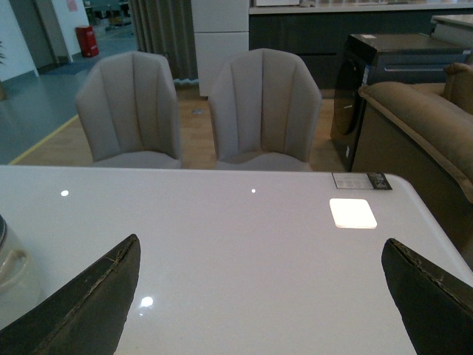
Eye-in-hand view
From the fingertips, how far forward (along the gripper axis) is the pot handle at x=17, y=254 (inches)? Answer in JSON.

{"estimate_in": 8.7}

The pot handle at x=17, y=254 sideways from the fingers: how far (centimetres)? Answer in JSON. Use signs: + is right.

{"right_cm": -31.1}

